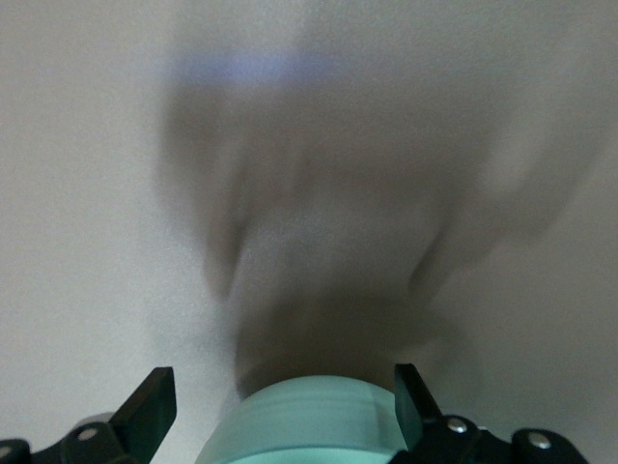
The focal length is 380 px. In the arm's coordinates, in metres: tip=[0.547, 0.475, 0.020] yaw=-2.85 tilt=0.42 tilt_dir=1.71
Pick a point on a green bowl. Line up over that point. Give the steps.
Green bowl: pixel (309, 420)
Going straight down, the gripper lands at: (286, 369)
Offset right in the picture ~ 0.011 m
Offset up in the picture ~ -0.002 m
Picture right, in the arm's axes = (cos(yaw), sin(yaw)) = (cos(-2.85), sin(-2.85)) = (-0.958, -0.287)
Picture up, in the arm's axes = (-sin(yaw), cos(yaw)) = (0.287, -0.958)
Move = offset right * picture right + offset up * picture up = 0.011 * (-0.958, -0.287) + (-0.002) * (0.287, -0.958) = (-0.011, -0.001) m
New position = tip + move = (0.547, 0.475) + (-0.011, -0.001) = (0.536, 0.474) m
Distance to move = sqrt((-0.011)**2 + (-0.001)**2) = 0.011 m
Lined up before moving (within 0.02 m)? 0.011 < 0.02, so yes
